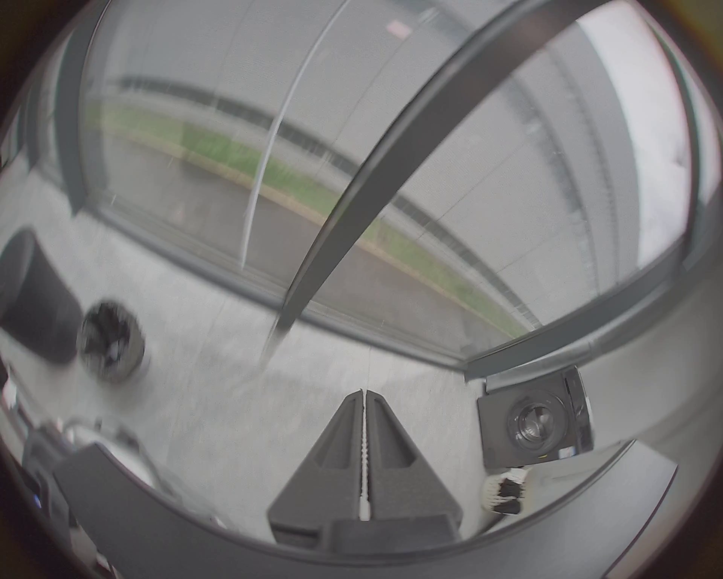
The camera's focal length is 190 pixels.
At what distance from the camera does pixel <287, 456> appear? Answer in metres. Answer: 0.595
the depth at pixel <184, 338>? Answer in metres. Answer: 0.602
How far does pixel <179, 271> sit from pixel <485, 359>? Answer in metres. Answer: 2.015
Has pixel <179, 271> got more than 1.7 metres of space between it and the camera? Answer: No.
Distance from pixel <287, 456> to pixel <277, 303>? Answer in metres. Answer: 0.654
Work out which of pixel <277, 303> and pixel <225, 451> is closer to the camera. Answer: pixel <225, 451>
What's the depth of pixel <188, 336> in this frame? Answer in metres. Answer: 0.613
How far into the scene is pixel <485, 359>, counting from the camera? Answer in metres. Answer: 1.332
